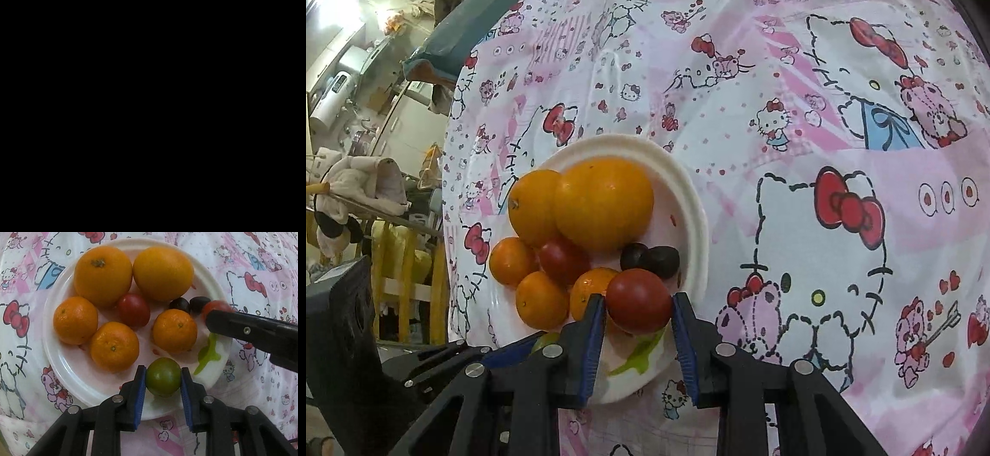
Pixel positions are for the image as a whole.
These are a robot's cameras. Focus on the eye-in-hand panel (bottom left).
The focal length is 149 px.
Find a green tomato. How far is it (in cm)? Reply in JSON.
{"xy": [163, 377], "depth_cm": 10.7}
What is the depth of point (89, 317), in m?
0.113
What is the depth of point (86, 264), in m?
0.107
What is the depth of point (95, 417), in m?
0.065
